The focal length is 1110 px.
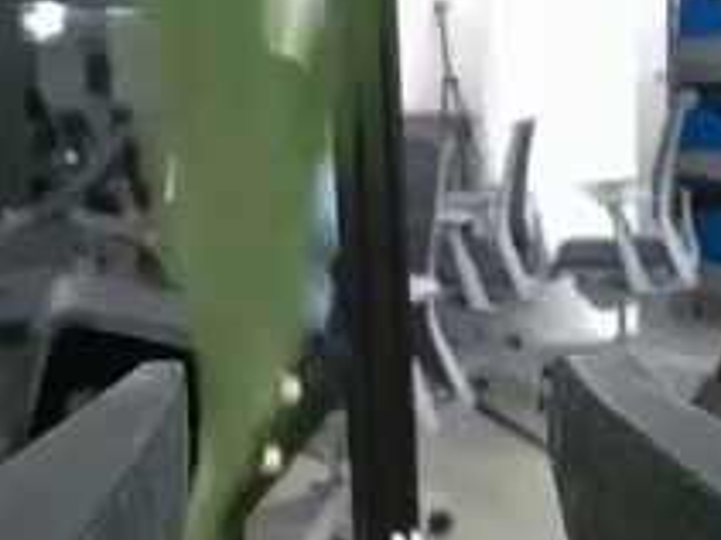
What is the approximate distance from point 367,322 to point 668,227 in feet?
12.14

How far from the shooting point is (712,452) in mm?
85

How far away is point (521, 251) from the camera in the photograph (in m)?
4.06

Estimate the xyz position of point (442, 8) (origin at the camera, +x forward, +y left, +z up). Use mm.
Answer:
(4625, -335, 1098)

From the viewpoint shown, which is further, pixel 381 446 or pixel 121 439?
pixel 381 446

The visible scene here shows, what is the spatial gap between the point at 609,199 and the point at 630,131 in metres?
0.42

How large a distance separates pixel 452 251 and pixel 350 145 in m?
3.28

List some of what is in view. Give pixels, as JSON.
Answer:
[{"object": "green leaf", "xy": [206, 104]}]

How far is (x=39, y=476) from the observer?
7.8 cm

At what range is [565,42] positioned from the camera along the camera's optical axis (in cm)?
438.0

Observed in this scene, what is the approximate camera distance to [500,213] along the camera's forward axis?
3988 millimetres

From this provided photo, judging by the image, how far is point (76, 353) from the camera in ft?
0.85

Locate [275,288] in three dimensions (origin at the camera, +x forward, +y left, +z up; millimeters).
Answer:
(111, 9, -2)

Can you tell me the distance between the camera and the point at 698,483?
0.08 meters

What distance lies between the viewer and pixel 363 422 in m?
0.71

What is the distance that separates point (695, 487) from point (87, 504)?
4.2cm

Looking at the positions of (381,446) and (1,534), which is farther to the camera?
(381,446)
